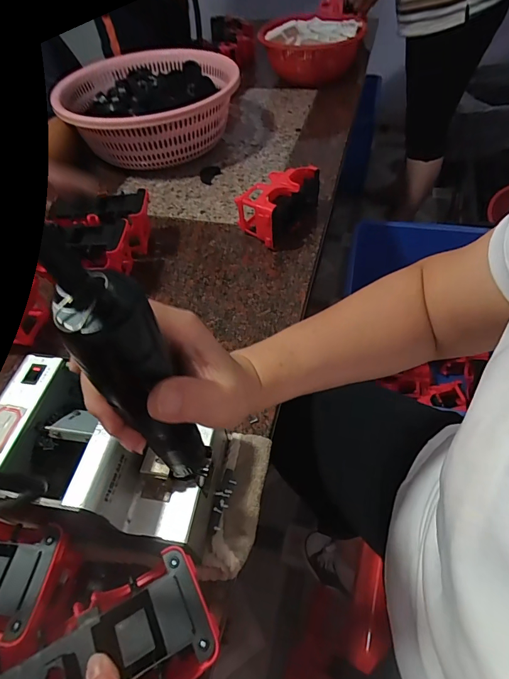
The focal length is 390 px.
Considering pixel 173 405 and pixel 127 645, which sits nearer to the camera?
pixel 173 405

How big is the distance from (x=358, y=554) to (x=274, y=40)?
1.15 metres

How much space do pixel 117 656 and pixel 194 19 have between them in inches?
61.84

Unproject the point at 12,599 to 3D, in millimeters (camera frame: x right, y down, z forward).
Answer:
(-180, 193, 286)

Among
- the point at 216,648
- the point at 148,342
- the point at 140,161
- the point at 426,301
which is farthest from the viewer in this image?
the point at 140,161

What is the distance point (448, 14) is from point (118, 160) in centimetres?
96.3

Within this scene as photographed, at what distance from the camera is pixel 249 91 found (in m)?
1.08

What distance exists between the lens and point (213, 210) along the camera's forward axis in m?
0.74

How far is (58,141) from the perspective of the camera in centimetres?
80.7

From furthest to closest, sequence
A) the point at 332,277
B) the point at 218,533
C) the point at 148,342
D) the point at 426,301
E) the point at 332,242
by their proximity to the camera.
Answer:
the point at 332,242
the point at 332,277
the point at 218,533
the point at 426,301
the point at 148,342

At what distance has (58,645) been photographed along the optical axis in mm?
265

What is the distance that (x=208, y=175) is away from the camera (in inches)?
31.78

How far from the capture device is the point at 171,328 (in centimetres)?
20.4

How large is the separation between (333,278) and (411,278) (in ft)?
3.97

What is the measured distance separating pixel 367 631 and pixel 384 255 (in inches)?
35.66

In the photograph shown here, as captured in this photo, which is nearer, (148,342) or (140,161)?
(148,342)

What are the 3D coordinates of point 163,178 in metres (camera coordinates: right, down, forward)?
(-0.197, -0.350, 0.839)

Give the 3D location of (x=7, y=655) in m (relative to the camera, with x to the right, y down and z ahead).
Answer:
(-0.169, 0.215, 0.263)

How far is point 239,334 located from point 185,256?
203 millimetres

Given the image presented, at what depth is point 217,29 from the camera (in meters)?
1.21

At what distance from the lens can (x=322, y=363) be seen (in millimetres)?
286

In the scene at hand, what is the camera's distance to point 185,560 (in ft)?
0.97

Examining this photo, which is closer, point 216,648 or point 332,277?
point 216,648
